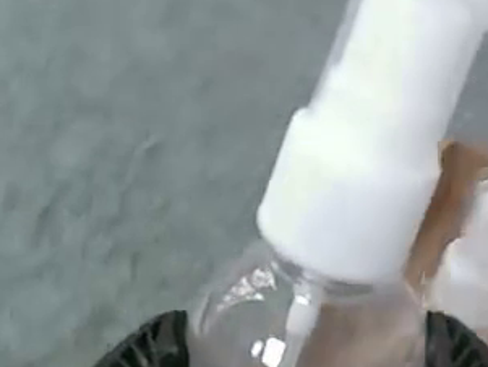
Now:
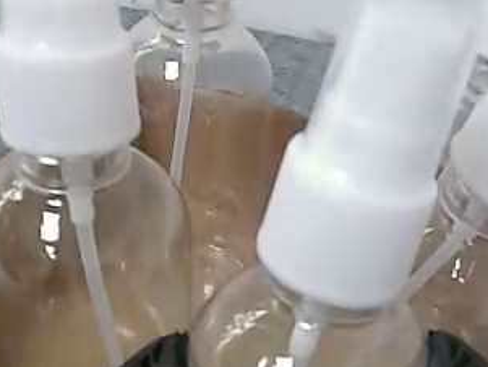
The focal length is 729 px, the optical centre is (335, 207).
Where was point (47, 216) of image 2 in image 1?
hidden
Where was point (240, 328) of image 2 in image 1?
moved
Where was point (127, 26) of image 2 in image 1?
hidden
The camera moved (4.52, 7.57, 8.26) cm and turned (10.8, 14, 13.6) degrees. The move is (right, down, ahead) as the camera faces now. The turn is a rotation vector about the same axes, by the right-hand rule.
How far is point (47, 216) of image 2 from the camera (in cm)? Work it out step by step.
In image 1: hidden, so can't triangulate
Depth by eye ≈ 13.6 cm
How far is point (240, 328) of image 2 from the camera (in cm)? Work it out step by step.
In image 1: it moved, so can't triangulate
Depth by eye ≈ 10.8 cm
